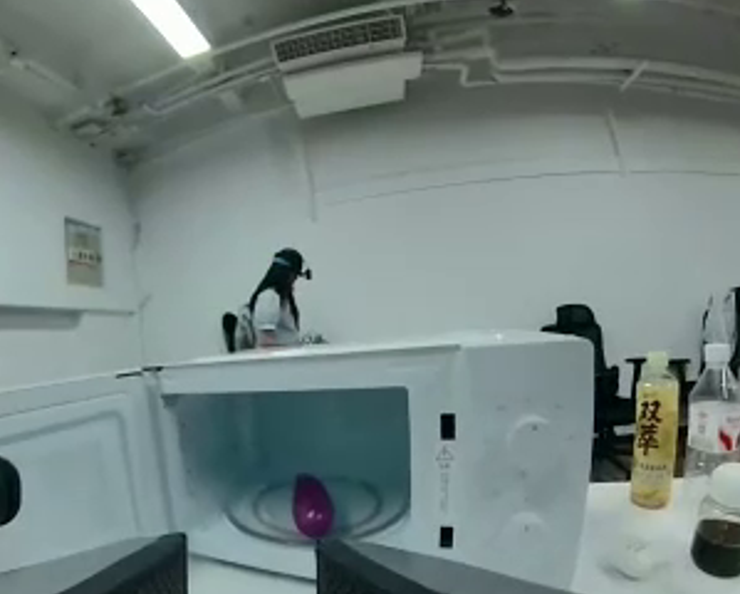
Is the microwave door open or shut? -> Wide open
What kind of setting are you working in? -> You are in an indoor room with white walls and exposed pipes along the ceiling.
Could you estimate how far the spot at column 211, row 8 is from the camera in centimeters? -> 220 centimetres.
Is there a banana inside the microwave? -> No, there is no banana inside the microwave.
